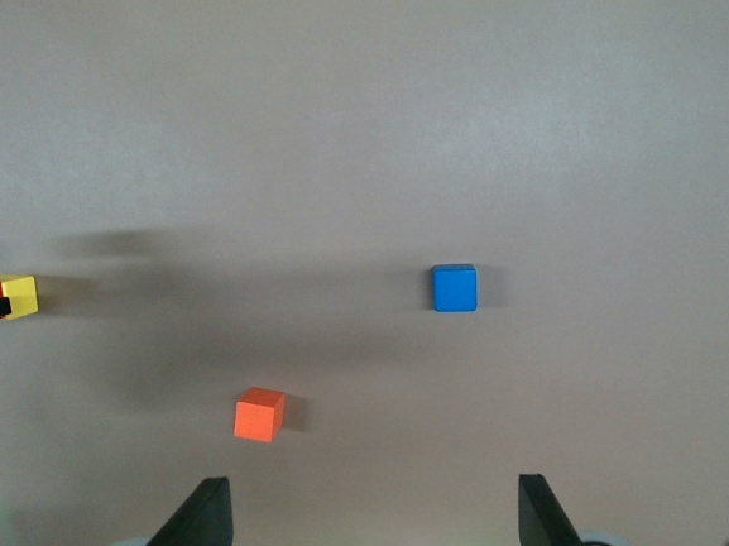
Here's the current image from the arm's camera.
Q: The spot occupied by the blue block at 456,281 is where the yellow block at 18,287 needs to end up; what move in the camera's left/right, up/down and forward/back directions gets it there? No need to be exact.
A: right 560 mm, then up 5 mm, then back 56 mm
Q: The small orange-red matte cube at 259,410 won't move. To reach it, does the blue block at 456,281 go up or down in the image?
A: down
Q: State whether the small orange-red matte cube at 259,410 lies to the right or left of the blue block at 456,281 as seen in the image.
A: left
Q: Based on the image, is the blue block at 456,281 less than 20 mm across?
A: no
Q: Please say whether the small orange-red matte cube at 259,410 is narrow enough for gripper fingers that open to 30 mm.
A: no
